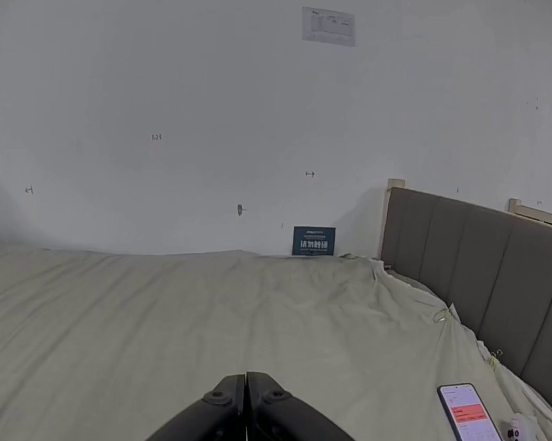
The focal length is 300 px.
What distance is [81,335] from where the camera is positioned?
0.499 metres

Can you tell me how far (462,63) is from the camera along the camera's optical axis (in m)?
1.155

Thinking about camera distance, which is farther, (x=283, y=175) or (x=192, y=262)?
(x=283, y=175)

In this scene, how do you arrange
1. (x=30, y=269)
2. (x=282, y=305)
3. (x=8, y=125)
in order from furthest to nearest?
(x=8, y=125)
(x=30, y=269)
(x=282, y=305)

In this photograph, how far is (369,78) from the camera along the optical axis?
1132 millimetres

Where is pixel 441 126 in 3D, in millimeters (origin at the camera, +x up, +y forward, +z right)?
(438, 1203, 755)

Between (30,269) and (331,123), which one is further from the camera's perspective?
(331,123)

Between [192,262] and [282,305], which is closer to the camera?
[282,305]

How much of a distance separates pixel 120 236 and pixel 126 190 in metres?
0.197

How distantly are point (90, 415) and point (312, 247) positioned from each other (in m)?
1.028

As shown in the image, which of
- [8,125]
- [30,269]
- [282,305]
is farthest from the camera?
[8,125]

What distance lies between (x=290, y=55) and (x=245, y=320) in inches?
39.10

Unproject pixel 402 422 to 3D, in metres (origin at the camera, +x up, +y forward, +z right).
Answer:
(-0.300, 0.358, 0.200)

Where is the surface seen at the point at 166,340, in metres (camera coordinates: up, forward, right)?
(-0.240, 0.541, -0.220)

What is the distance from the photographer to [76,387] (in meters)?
0.363

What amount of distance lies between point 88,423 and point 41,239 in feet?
3.736

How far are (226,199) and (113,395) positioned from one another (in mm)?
870

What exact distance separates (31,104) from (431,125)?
5.856ft

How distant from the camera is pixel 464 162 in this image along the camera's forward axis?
4.093ft

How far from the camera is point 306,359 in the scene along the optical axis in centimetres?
51.7

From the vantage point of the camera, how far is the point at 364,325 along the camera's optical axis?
2.097 feet

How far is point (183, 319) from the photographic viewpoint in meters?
0.630

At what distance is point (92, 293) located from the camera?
69.1cm
